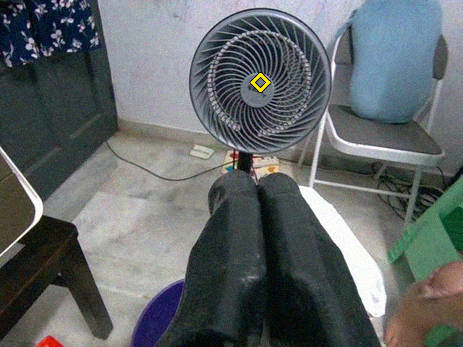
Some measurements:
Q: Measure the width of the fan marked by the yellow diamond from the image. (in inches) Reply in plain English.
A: The fan marked by the yellow diamond: about 10.0 in.
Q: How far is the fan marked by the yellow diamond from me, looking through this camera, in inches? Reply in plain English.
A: I'd say 20.5 in.
